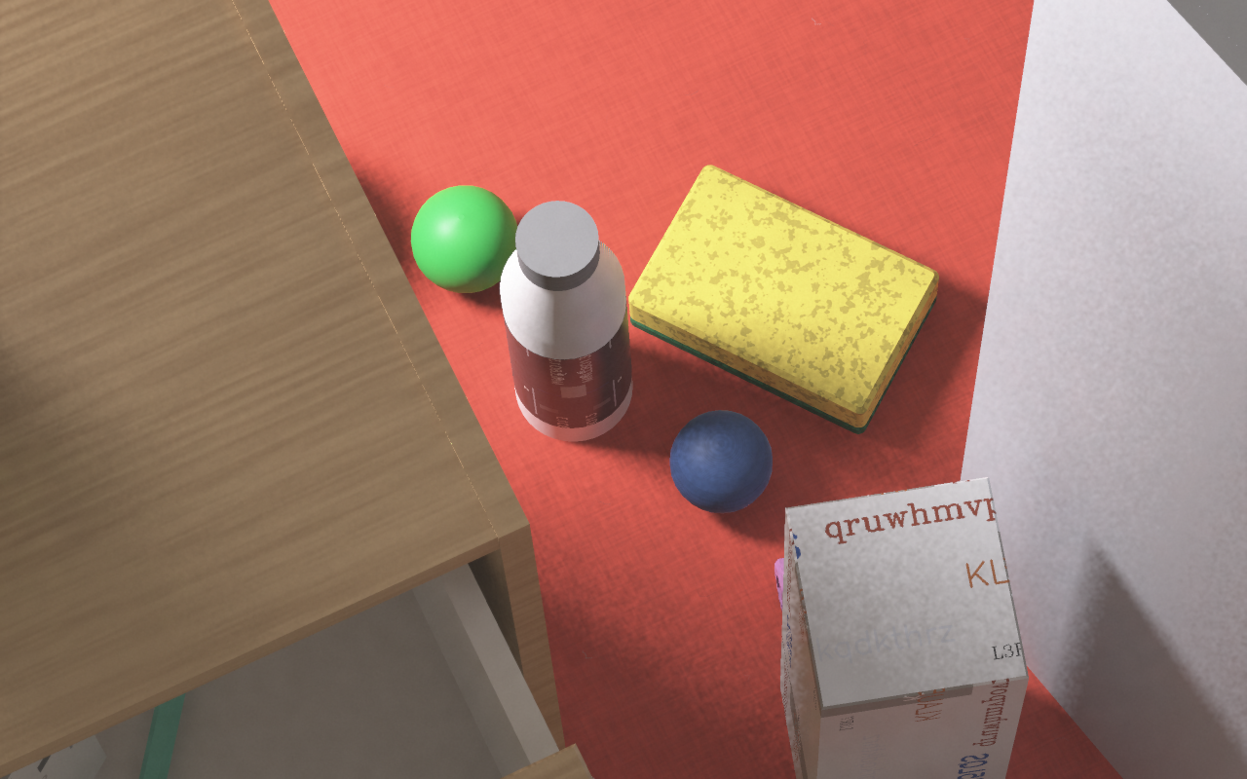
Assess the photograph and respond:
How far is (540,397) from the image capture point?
144.5 cm

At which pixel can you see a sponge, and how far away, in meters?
[783,298], 1.474 meters

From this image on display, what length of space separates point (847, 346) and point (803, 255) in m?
0.042

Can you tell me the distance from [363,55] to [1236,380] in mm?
577

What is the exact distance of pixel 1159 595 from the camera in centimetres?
124.4

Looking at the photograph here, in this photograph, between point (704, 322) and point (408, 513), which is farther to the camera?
point (704, 322)

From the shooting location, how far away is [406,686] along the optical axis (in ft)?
3.561

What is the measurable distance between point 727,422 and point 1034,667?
0.150 m

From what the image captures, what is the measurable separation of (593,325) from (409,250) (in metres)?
0.153

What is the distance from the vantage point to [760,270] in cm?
147.8

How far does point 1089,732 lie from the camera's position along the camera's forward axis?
1.425 meters

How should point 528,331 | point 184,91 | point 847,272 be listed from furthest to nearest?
point 847,272 > point 528,331 > point 184,91

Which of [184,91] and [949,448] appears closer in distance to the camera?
[184,91]

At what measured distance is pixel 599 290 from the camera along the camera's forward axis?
1.376 meters

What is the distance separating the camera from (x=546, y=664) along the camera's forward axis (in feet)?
3.391

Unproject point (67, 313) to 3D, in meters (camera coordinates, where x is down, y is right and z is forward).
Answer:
(-0.019, -0.141, 0.953)

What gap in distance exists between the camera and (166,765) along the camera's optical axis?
1.073 m

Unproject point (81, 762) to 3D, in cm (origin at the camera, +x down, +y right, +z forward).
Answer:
(10.5, -15.2, 105.9)

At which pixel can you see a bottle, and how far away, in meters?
[566, 324], 1.379 meters
